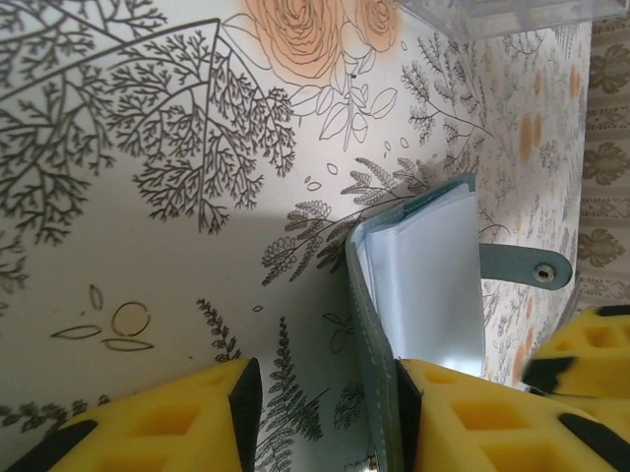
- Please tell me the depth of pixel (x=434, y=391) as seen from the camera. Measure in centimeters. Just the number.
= 7.1
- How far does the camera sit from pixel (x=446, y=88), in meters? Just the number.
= 0.182
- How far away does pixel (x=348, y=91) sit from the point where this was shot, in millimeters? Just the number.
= 124
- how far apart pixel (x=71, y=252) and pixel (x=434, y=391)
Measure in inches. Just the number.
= 2.8
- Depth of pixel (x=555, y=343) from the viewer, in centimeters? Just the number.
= 14.9
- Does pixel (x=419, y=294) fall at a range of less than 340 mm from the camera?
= Yes
